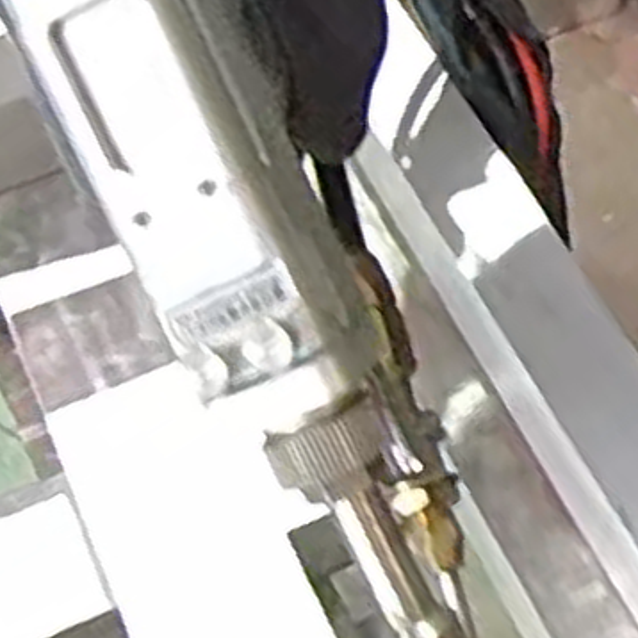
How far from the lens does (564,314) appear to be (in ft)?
1.90

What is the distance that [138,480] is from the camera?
0.78 meters

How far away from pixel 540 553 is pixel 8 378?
52.8cm

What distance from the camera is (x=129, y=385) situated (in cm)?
78.3

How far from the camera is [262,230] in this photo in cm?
24.7

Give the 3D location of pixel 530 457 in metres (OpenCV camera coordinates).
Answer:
(0.098, 0.064, 0.583)

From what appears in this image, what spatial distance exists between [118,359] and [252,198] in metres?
0.55

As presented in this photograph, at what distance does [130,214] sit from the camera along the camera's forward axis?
0.25 metres

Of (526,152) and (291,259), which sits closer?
(291,259)

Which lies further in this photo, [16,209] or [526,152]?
[16,209]

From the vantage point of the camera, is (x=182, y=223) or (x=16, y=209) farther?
(x=16, y=209)

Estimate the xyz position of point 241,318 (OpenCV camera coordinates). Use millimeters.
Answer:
(-15, 0, 253)

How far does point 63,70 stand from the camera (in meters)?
0.25

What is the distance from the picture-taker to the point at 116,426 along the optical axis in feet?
2.55

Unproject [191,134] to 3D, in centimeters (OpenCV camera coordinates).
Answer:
(-2.4, -3.5, 24.6)

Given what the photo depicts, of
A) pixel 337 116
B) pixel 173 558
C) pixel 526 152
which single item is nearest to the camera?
pixel 337 116

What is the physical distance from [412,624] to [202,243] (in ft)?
0.31

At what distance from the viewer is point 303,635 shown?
2.657ft

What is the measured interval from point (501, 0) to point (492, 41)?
1.9 cm

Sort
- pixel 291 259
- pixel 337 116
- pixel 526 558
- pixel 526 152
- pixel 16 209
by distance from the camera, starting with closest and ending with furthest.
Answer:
pixel 291 259
pixel 337 116
pixel 526 558
pixel 526 152
pixel 16 209

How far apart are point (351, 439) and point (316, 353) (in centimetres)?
2.2

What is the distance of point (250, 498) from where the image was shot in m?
0.81

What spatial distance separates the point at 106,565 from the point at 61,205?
9.55 inches
